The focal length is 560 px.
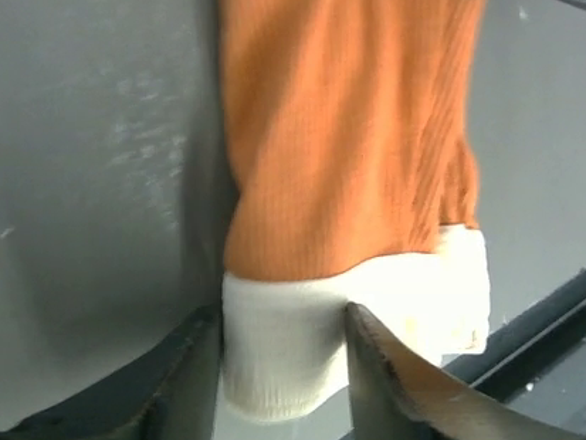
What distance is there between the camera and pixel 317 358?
0.14m

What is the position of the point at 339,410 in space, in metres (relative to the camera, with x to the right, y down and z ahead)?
(0.016, 0.066, 0.188)

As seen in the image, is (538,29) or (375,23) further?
(538,29)

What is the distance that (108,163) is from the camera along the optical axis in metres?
0.13

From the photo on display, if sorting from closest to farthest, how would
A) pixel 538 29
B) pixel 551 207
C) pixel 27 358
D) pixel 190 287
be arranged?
pixel 27 358, pixel 190 287, pixel 538 29, pixel 551 207

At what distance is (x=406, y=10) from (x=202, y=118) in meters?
0.06

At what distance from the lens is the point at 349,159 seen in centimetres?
13.7

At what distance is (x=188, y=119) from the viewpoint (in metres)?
0.14

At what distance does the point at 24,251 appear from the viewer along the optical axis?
11.9 cm

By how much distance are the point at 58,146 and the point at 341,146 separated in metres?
0.07

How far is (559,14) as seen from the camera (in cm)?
21.3

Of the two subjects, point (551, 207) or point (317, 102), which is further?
point (551, 207)

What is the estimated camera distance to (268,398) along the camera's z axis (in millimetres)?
140

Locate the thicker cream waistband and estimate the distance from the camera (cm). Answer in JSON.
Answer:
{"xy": [419, 295], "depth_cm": 15.9}

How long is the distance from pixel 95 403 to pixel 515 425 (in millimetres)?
59

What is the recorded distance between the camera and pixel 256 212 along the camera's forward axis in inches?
5.26

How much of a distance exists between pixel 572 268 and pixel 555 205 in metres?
0.04

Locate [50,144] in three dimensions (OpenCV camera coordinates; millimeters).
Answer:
(-52, -16, 118)
